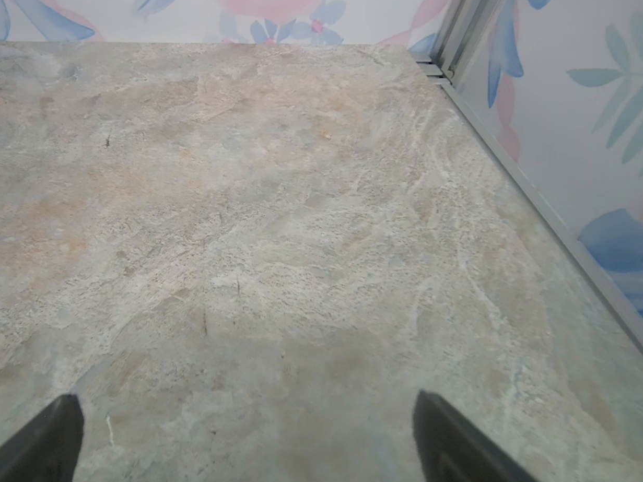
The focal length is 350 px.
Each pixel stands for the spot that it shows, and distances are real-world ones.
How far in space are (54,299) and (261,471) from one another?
136 millimetres

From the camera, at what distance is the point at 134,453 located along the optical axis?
0.481ft

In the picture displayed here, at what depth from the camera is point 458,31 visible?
1.406ft

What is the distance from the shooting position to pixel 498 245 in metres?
0.269

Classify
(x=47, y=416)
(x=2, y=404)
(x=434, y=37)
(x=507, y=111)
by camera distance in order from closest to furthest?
(x=47, y=416), (x=2, y=404), (x=507, y=111), (x=434, y=37)

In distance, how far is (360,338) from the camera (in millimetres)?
204

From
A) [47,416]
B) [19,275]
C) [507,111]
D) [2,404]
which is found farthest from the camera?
[507,111]

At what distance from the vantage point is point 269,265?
21.7 centimetres

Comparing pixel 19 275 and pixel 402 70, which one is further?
pixel 402 70

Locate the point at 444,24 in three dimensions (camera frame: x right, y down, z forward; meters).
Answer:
(0.142, -0.241, 0.436)

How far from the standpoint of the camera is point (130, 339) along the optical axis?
17.2 centimetres

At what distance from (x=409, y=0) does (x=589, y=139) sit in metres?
0.228

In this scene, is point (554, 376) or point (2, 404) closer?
point (2, 404)

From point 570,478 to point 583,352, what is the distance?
0.068 m

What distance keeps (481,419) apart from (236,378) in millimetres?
121

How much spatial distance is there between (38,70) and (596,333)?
0.472 metres

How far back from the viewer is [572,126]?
13.38 inches

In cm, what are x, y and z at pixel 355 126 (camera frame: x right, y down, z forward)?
(2.8, -9.7, 32.3)

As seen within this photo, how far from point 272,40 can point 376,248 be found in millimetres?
288

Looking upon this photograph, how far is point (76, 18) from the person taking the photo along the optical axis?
1.055ft

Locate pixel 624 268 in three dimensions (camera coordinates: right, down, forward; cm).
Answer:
(22.2, 1.7, 31.7)

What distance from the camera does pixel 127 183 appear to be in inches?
9.04

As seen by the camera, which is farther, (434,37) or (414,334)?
(434,37)
